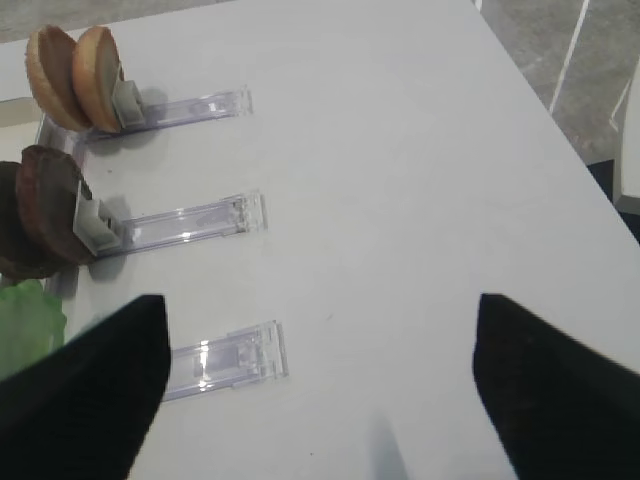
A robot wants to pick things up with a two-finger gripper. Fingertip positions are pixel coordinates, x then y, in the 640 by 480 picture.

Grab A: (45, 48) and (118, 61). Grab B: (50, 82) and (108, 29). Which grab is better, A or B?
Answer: A

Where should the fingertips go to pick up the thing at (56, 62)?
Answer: [[18, 72], [121, 57]]

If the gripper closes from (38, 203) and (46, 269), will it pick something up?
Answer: No

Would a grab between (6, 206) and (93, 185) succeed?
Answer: Yes

